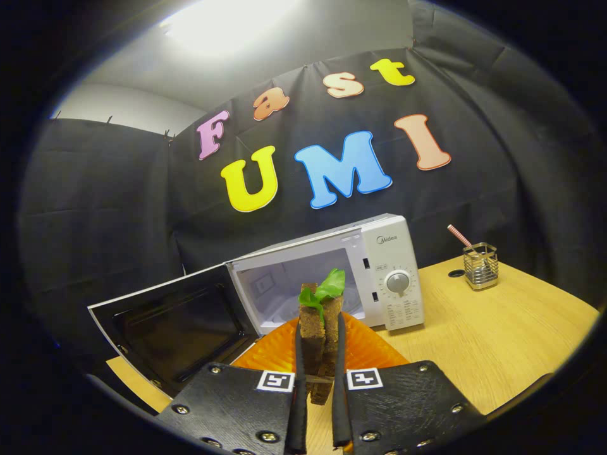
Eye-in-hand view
Please report the distance between the lens and the surface at x=410, y=244. Answer in a sentence. That's 294 millimetres.
Please report the distance between the lens and the surface at x=382, y=109. Answer in a sentence. That's 704 millimetres.
Please report the distance between the lens and the surface at x=298, y=86. Answer in a sentence. That's 842 millimetres.
Please report the distance between the lens and the surface at x=209, y=307. Answer in a sentence. That's 365 millimetres.
Please report the distance between the lens and the surface at x=227, y=97. Answer in a sentence. That's 1935 millimetres.
Please report the distance between the lens and the surface at x=213, y=342. Answer in a sentence. That's 329 millimetres.
From the camera, how far is the surface at x=322, y=177? Tell me briefly. 797 millimetres, roughly.
